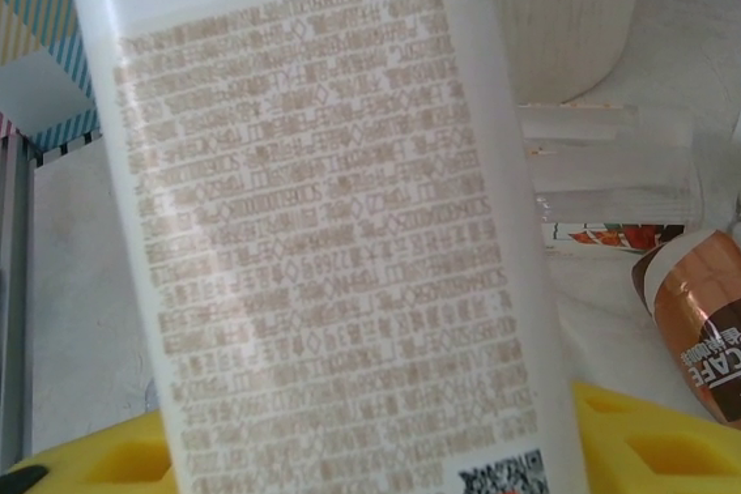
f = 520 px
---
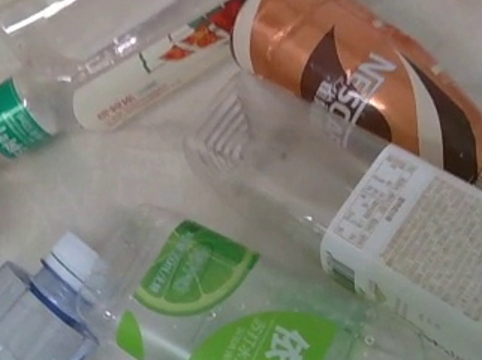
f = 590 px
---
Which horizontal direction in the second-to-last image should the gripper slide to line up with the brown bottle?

right

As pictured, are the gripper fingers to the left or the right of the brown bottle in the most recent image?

left

